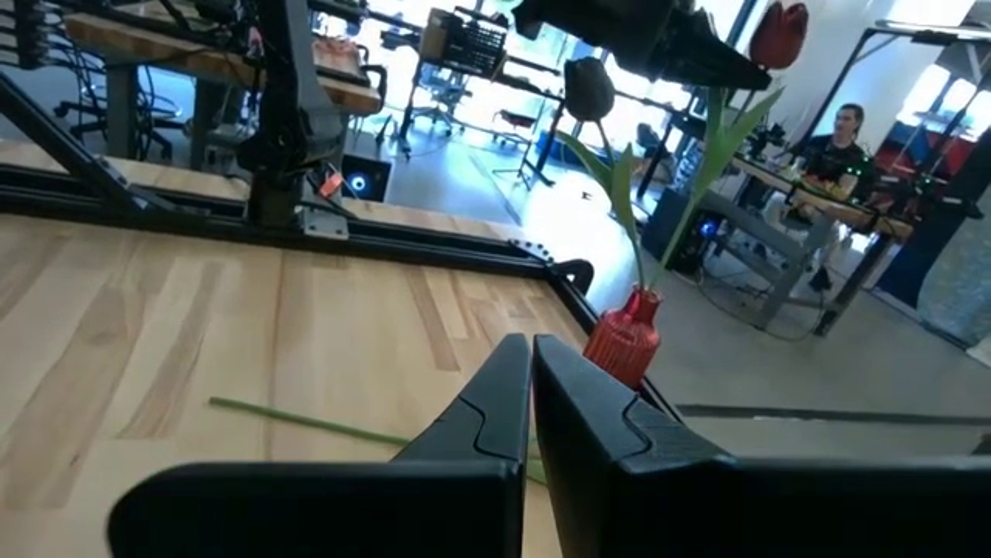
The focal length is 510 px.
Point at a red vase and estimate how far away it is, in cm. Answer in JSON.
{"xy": [624, 341], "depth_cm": 45.3}
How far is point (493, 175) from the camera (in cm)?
424.5
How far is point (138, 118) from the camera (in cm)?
137.7
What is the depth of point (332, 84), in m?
1.456
